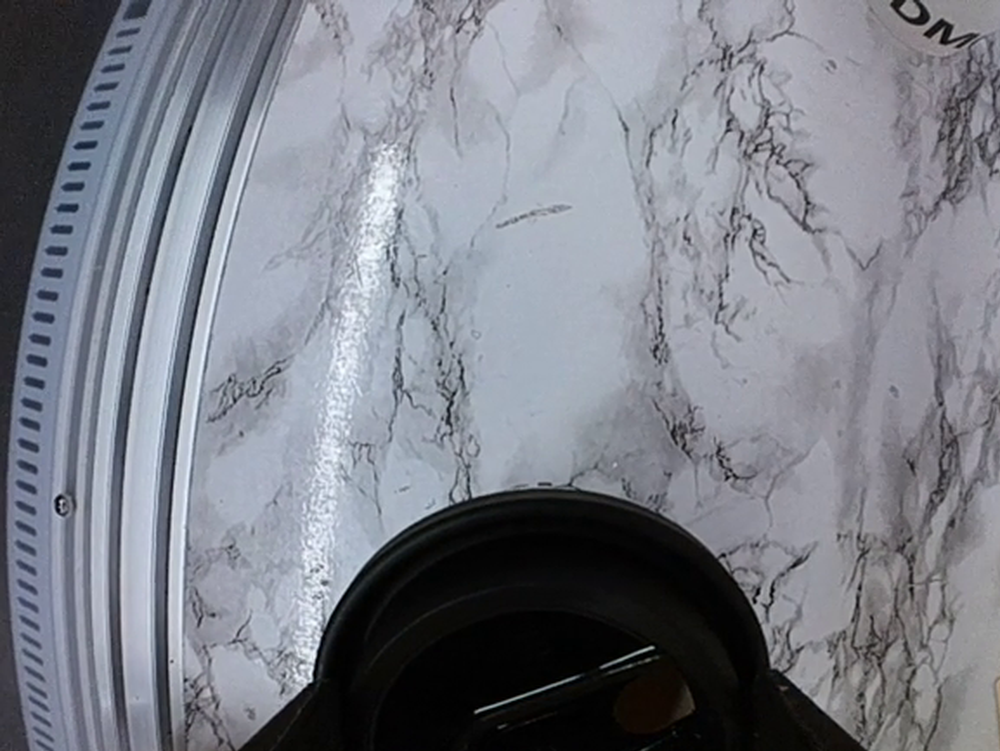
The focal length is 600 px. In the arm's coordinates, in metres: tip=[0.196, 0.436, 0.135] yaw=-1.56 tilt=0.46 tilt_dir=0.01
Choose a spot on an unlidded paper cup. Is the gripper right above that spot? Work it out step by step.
Unlidded paper cup: at (938, 26)
Spot straight below the gripper: (547, 715)
Offset right in the image ≈ 0.177 m
Offset up in the image ≈ 0.218 m
Image right, in the arm's axes = (cos(yaw), sin(yaw)) = (cos(-1.56), sin(-1.56)) = (0.011, -1.000)
Image up, in the arm's axes = (-sin(yaw), cos(yaw)) = (1.000, 0.011)
Move = offset right × image right + offset up × image up = 0.177 × (0.011, -1.000) + 0.218 × (1.000, 0.011) = (0.220, -0.175) m
Goal = tip + move = (0.196, 0.436) + (0.220, -0.175) = (0.416, 0.261) m
Distance to move = √(0.220² + (-0.175)²) = 0.281 m
Lined up (within 0.02 m)? 0.281 ≥ 0.02, so no
